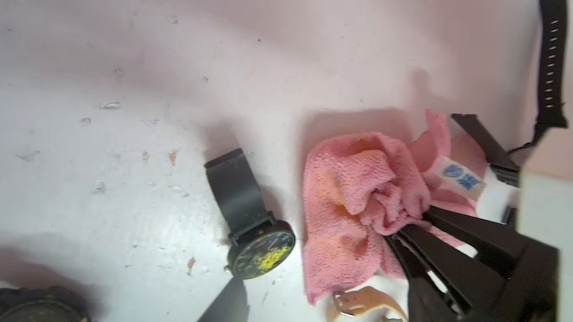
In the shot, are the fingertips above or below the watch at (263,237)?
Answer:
below
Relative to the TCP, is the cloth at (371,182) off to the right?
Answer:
yes
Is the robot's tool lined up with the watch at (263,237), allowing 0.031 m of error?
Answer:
no
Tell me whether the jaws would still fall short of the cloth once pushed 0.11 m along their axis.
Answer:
no
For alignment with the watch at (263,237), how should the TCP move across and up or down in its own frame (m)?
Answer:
0.034 left and 0.030 down
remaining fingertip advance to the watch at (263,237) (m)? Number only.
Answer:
0.053
